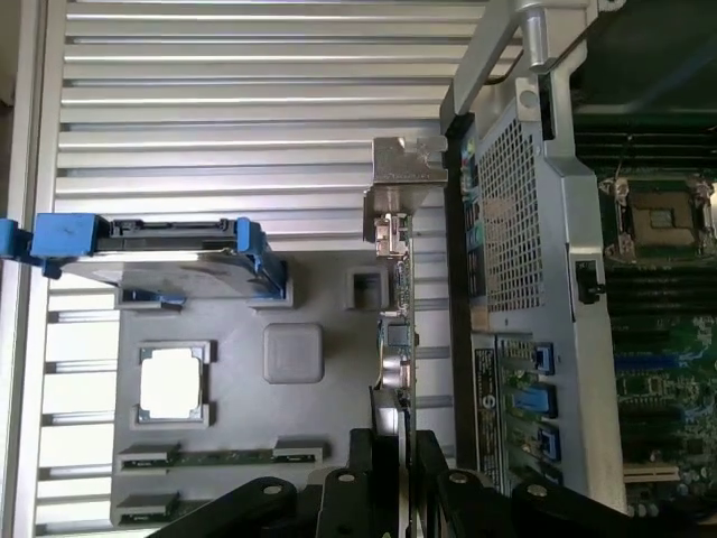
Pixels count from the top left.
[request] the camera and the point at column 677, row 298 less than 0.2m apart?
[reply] no
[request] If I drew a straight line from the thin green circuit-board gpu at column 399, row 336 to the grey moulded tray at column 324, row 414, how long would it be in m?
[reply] 0.234m
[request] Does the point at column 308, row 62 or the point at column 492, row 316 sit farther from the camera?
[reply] the point at column 308, row 62
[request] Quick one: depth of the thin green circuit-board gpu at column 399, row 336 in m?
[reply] 0.132m
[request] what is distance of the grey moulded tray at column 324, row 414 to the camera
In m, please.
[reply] 0.345m
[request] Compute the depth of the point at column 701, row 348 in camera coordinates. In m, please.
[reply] 0.352m
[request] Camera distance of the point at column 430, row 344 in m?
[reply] 0.360m
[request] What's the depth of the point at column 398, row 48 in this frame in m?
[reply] 0.391m
